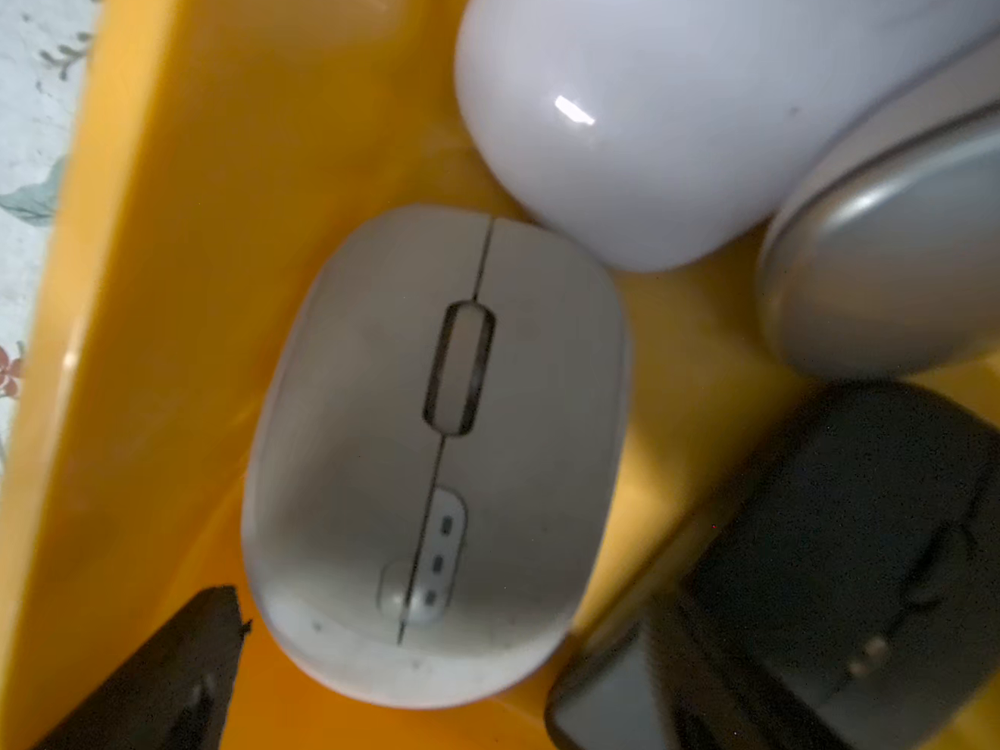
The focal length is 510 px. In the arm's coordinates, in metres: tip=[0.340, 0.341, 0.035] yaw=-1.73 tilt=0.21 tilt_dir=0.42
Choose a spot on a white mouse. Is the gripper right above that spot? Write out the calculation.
White mouse: pixel (725, 53)
Spot straight below the gripper: (449, 614)
Error right in the picture: about 0.035 m
Error up in the picture: about 0.089 m
Picture right, in the arm's axes = (cos(yaw), sin(yaw)) = (cos(-1.73), sin(-1.73)) = (-0.159, -0.987)
Picture up, in the arm's axes = (-sin(yaw), cos(yaw)) = (0.987, -0.159)
Move = error right * picture right + error up * picture up = 0.035 * (-0.159, -0.987) + 0.089 * (0.987, -0.159) = (0.082, -0.049) m
New position = tip + move = (0.340, 0.341) + (0.082, -0.049) = (0.422, 0.292) m
Distance to move = sqrt(0.082^2 + (-0.049)^2) = 0.096 m
Lined up (within 0.02 m)? 0.096 >= 0.02, so no
